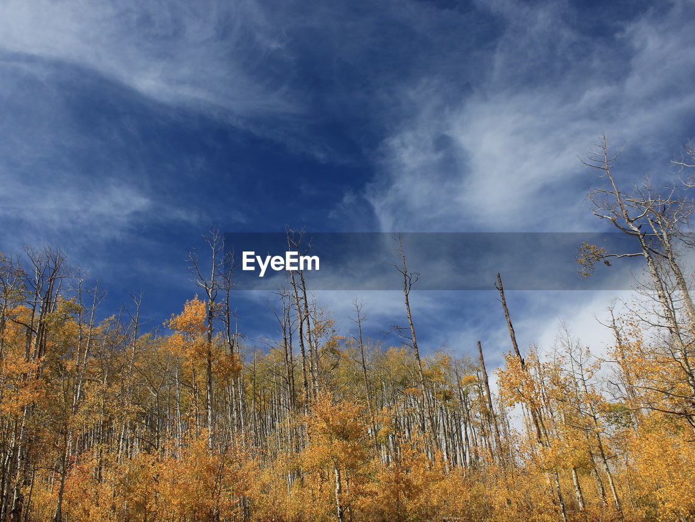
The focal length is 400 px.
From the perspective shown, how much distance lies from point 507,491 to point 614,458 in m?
5.85

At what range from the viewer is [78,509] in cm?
1752

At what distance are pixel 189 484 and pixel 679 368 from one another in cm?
1765

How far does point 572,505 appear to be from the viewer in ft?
90.8

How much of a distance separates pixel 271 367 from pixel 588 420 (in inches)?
1159

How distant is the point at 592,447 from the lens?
2043cm

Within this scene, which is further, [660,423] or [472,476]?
[472,476]

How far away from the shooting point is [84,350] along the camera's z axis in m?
27.9

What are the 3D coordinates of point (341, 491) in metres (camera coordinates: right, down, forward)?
(-0.26, 10.21, 17.64)

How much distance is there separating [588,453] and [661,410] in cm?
1102

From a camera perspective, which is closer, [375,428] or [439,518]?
[439,518]

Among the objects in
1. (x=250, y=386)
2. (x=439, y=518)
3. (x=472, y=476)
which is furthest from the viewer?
(x=250, y=386)

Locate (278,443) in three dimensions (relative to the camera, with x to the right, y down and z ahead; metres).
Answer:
(-6.27, 16.52, 35.90)

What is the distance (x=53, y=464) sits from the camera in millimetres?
21755

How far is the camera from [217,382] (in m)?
27.3

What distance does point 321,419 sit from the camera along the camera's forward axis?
58.3 feet

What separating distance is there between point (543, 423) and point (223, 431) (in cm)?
1531

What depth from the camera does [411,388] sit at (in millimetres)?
28566

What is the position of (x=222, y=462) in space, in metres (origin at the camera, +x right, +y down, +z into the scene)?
(-5.00, 8.09, 15.84)

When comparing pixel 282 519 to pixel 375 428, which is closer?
pixel 282 519

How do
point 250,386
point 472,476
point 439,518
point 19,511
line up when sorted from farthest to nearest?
point 250,386
point 472,476
point 439,518
point 19,511

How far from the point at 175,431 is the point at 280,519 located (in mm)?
13780

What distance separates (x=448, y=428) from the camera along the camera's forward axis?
48.2m
